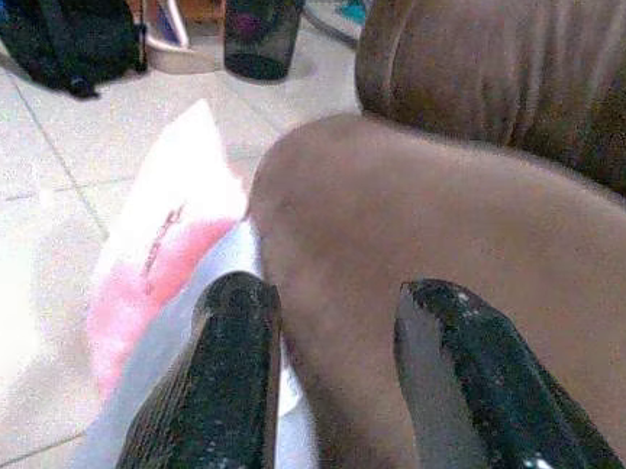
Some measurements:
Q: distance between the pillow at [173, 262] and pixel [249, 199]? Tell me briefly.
About 11.0 centimeters apart.
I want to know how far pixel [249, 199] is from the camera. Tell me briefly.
Maybe 63.7 centimeters.
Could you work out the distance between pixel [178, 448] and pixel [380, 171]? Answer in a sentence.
I get 59.3 centimeters.
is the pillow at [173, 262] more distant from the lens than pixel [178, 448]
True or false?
true
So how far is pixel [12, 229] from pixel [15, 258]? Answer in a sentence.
The distance is about 8.1 centimeters.
